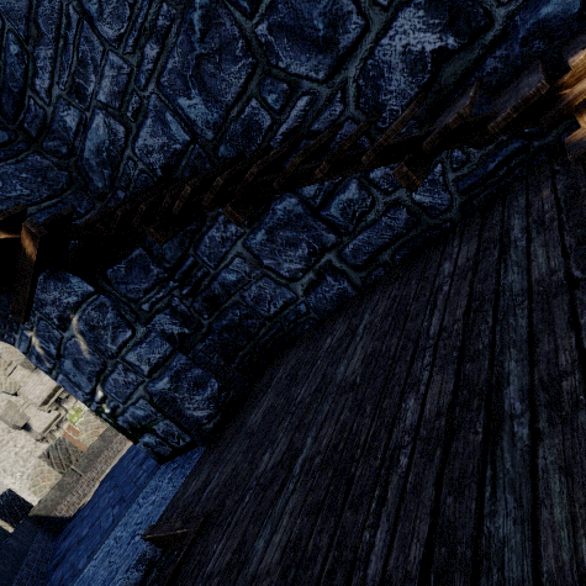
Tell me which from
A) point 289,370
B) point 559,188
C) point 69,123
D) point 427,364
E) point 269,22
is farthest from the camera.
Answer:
point 69,123

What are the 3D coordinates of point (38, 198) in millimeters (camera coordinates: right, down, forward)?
(-3265, -1195, 5169)

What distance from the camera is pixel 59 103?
5013mm

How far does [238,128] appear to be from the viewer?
4241mm

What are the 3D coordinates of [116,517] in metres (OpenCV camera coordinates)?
(-2.97, 3.80, 6.33)

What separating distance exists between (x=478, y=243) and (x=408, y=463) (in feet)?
6.45

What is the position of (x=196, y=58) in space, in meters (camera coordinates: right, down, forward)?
(-0.93, -2.25, 4.02)

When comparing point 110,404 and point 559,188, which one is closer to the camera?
point 559,188

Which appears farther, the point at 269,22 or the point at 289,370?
the point at 289,370

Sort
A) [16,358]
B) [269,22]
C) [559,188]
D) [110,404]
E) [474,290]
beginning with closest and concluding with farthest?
[474,290], [559,188], [269,22], [110,404], [16,358]

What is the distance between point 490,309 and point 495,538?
4.36ft

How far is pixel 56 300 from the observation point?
4.55m

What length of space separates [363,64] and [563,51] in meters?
1.43

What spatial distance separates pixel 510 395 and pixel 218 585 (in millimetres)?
1953

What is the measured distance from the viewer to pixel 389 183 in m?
3.91

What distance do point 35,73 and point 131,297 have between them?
2.85 metres

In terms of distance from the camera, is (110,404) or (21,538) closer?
(110,404)

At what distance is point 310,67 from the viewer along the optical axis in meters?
3.65

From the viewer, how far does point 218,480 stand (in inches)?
140

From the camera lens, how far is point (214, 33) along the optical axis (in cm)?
383

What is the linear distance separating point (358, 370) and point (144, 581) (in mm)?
3105

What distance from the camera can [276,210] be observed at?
4.59 m

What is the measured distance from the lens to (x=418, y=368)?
233cm
